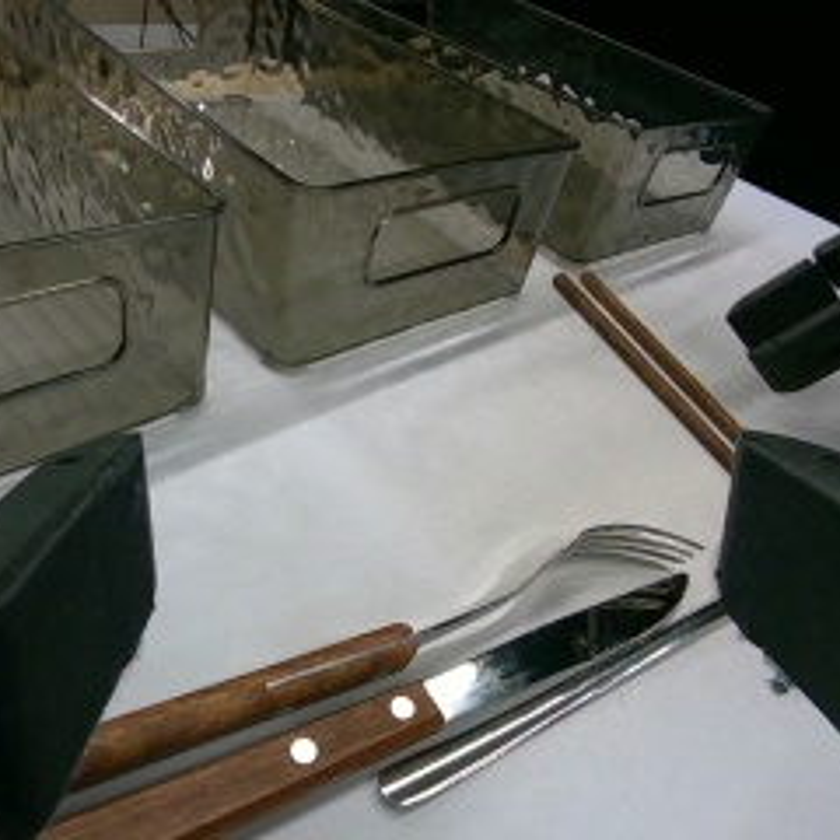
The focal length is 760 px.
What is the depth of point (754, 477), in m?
0.089
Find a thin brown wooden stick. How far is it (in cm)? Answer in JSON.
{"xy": [719, 446], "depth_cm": 30.7}
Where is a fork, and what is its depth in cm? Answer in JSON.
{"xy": [180, 726], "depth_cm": 17.0}
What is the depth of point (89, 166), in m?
0.280
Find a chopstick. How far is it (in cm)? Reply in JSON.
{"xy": [691, 400], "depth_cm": 32.7}
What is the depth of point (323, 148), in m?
0.457
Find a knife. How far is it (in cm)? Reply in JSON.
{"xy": [211, 799], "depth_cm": 16.3}
